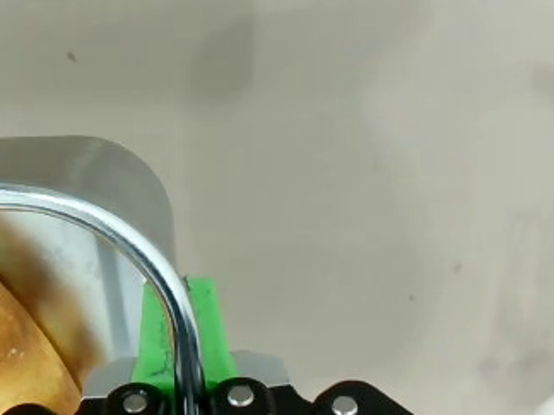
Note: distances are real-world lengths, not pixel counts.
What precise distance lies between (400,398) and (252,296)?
107 millimetres

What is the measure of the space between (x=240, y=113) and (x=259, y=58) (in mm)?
23

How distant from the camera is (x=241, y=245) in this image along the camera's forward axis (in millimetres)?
269

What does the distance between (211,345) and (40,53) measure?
0.152 m

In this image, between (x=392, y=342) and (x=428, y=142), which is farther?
(x=392, y=342)

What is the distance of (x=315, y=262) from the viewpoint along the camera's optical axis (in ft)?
0.910

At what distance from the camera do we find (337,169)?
25.9 cm

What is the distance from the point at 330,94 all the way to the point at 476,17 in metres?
0.069

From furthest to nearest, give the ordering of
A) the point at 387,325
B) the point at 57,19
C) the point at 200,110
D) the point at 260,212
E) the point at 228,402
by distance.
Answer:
the point at 387,325, the point at 260,212, the point at 200,110, the point at 57,19, the point at 228,402

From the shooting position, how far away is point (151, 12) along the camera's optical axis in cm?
22.3

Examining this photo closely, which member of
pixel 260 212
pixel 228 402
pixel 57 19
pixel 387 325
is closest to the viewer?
pixel 228 402

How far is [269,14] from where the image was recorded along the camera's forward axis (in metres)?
0.229

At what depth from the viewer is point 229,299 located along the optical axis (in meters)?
0.281

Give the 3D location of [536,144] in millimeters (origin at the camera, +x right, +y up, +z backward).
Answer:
(118, 28, -265)

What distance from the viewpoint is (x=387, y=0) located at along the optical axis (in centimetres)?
23.1

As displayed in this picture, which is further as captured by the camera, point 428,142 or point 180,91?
point 428,142

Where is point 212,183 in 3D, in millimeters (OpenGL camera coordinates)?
(-26, 10, -255)

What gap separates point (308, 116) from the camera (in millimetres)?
248

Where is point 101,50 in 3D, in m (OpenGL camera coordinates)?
(-0.066, 0.061, -0.227)

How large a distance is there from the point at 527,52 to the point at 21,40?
0.681ft

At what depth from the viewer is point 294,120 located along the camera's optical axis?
0.248 m

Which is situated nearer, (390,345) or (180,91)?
(180,91)

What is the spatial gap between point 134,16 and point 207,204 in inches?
3.28
